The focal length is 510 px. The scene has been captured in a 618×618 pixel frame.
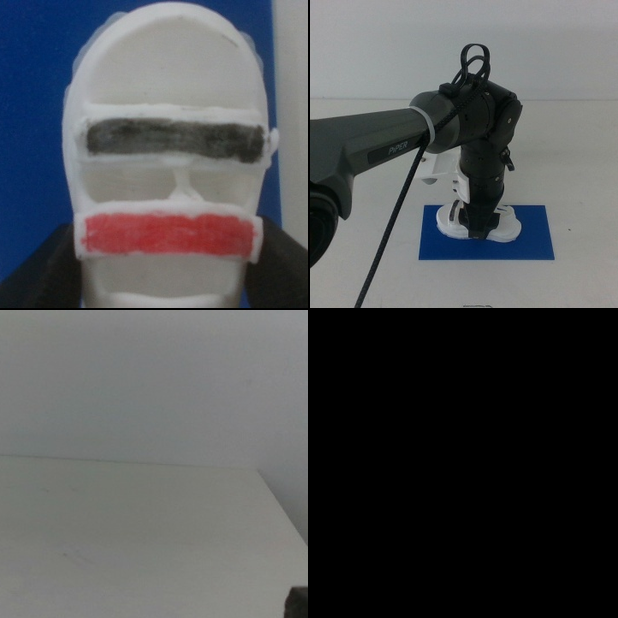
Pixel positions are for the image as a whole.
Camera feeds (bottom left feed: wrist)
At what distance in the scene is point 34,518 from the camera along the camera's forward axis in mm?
517

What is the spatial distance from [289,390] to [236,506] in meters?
0.17

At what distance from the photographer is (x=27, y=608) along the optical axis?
388 millimetres

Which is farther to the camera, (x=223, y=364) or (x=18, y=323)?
(x=223, y=364)

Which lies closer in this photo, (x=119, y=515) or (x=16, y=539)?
(x=16, y=539)

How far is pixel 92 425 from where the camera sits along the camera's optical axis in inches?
25.91

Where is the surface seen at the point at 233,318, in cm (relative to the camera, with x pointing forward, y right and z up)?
(62.7, 9.1, 17.0)

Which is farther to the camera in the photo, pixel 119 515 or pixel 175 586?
pixel 119 515

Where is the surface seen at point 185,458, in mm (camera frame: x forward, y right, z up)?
(688, 41, 7)

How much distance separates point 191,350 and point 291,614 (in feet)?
1.80

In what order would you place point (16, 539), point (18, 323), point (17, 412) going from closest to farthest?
point (16, 539) < point (18, 323) < point (17, 412)

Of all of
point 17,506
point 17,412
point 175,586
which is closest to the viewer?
point 175,586

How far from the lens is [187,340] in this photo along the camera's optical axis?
631 mm

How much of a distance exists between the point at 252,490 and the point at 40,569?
11.91 inches

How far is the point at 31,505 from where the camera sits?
1.779ft

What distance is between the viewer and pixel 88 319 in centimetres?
60.8

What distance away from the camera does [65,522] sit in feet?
1.70

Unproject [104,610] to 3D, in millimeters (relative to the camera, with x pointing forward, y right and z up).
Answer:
(397, -38, -115)

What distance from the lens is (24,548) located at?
463mm

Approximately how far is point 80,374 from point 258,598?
343mm

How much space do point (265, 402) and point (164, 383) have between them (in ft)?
0.42

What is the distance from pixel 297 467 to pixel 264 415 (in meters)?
0.09

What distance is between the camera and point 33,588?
0.41m
